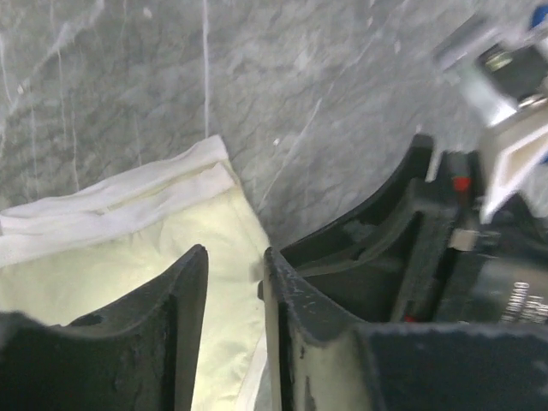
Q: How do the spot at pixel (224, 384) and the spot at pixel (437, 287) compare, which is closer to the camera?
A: the spot at pixel (437, 287)
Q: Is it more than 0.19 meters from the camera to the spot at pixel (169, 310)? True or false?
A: false
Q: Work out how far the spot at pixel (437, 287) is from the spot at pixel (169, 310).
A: 0.126 meters
